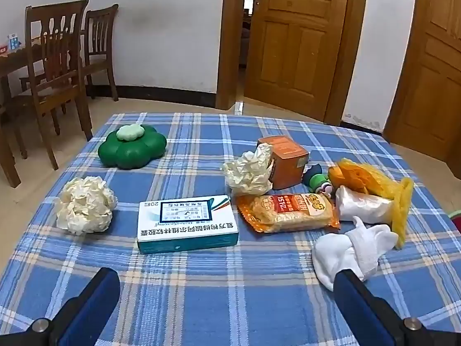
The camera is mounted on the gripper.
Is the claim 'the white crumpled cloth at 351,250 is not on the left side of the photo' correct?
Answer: Yes.
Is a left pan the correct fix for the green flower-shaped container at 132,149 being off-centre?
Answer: Yes.
